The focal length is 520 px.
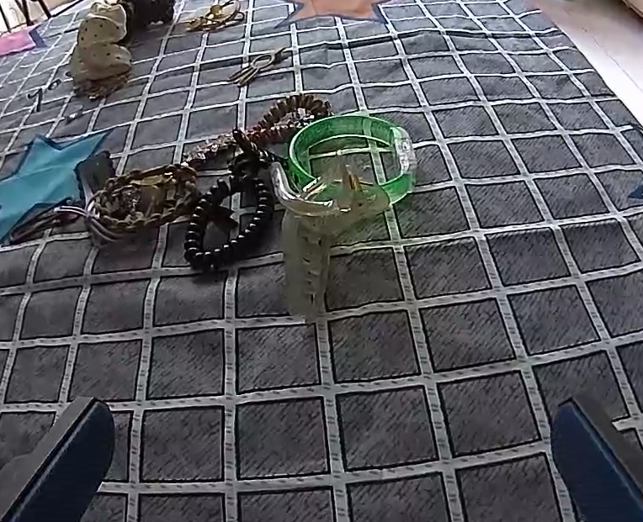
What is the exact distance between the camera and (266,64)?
0.406 m

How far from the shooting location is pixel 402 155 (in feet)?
0.947

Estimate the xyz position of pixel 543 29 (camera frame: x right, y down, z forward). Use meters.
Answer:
(0.205, -0.214, 0.415)

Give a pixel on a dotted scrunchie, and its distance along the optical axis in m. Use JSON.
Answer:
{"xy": [103, 43], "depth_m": 0.422}

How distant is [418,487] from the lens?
183 mm

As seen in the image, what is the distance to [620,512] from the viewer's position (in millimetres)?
72

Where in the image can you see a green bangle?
[355, 157]

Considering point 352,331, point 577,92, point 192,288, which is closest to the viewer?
point 352,331

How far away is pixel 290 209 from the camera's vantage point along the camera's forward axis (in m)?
0.253

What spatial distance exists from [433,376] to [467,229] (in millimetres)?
89

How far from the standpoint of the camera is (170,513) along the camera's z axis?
0.186m

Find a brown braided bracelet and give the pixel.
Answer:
(143,196)

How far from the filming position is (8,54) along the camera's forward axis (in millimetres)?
563

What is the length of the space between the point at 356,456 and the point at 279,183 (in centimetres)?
14.3

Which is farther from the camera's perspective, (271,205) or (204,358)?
(271,205)

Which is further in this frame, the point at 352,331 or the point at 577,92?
the point at 577,92

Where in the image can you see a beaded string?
(280, 118)

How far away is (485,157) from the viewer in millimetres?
302

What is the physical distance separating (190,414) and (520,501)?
142 millimetres

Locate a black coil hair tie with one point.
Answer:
(227, 228)

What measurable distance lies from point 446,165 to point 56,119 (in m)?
0.332

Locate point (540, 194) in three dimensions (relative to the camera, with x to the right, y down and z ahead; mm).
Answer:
(126, -38, 277)
